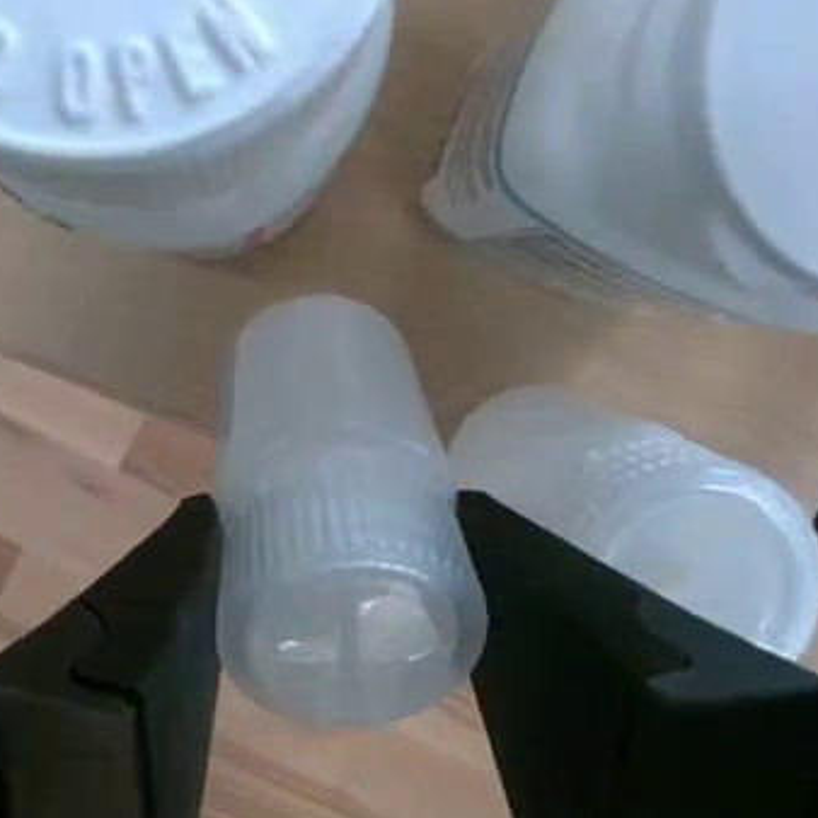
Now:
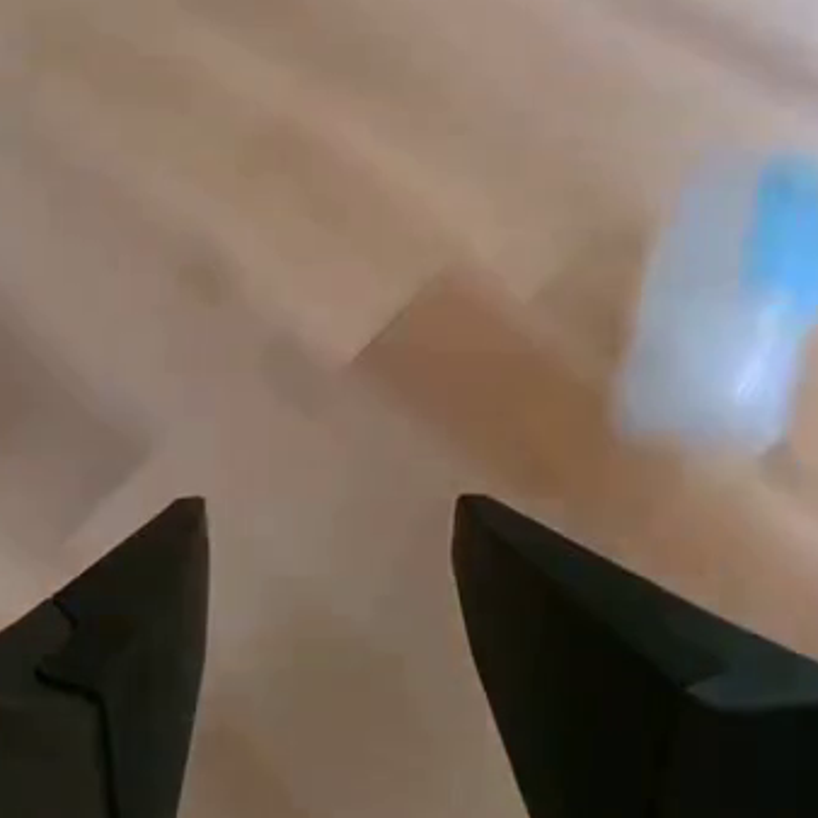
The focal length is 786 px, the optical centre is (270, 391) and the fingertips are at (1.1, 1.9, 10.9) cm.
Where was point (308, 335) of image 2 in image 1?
[89, 463]
